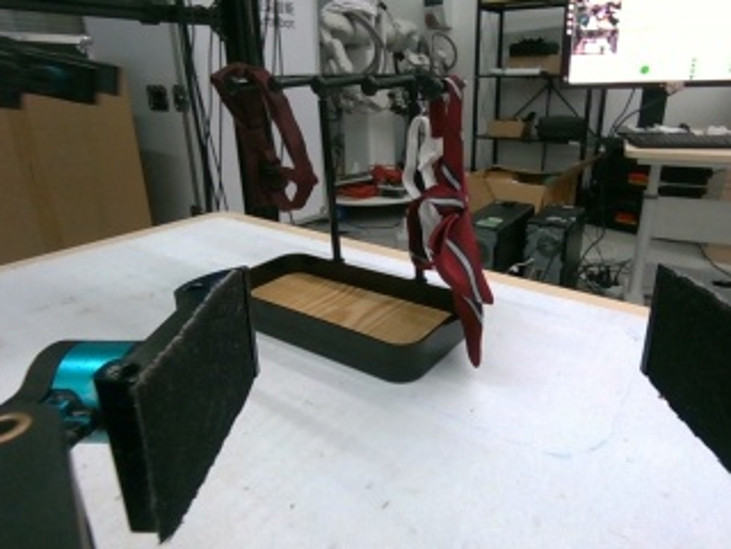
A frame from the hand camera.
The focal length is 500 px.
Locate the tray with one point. (355, 314)
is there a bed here no
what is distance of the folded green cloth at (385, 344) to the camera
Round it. not in frame
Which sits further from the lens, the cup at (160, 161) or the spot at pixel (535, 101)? no cup in view
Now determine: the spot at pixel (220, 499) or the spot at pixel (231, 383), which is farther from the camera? the spot at pixel (220, 499)
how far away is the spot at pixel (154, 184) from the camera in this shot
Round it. 242 cm
